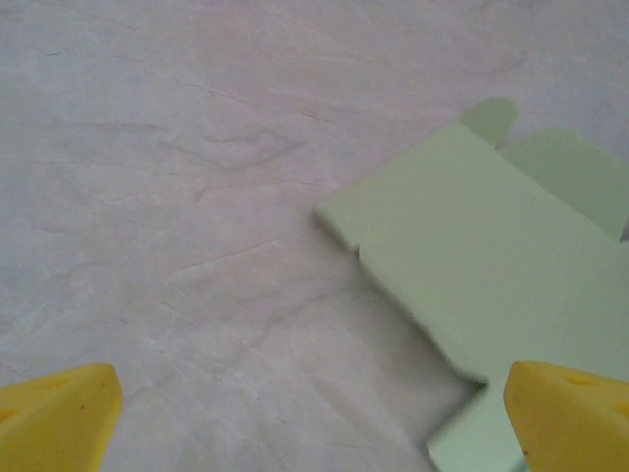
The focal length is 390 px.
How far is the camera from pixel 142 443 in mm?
183

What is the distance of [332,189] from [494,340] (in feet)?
0.448

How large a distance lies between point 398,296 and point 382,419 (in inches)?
2.70

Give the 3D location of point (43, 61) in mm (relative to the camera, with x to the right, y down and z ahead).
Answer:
(-205, -136, 295)

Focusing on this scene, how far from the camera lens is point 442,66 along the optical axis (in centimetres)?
33.6

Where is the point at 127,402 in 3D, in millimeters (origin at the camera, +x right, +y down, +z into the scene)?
(-90, 82, 190)

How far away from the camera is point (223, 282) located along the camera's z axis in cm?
22.4

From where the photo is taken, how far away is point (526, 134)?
306 mm

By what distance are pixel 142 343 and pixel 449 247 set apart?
0.192m

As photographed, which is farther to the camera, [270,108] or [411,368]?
[270,108]

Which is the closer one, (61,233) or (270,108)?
(61,233)

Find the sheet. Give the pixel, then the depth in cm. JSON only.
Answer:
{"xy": [491, 265], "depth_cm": 24.6}

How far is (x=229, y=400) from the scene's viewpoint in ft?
0.640

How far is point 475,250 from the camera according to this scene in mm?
251

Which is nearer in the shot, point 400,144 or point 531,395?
point 531,395

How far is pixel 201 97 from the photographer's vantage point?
0.958 ft

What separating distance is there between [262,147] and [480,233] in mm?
161

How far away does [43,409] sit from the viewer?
0.225 feet
